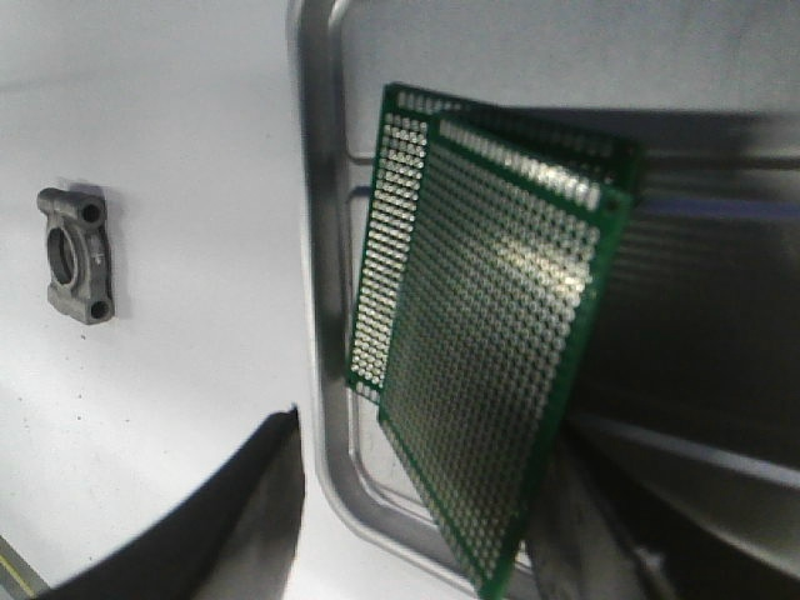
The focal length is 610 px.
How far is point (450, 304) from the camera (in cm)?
12.3
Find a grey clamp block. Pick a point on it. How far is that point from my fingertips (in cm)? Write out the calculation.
Where the fingertips would meet: pixel (411, 454), depth ≈ 11.7 cm
Grey clamp block: pixel (79, 290), depth ≈ 25.6 cm
Ahead = object depth − fingertip depth = 25.6 − 11.7 = 13.9 cm
Right of the fingertips ≈ -13.4 cm
Down from the fingertips ≈ -3.0 cm
Distance = √(ahead² + right² + down²) = √(13.9² + (-13.4)² + (-3.0)²) = 19.5 cm
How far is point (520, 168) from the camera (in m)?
0.103
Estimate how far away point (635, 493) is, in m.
0.082
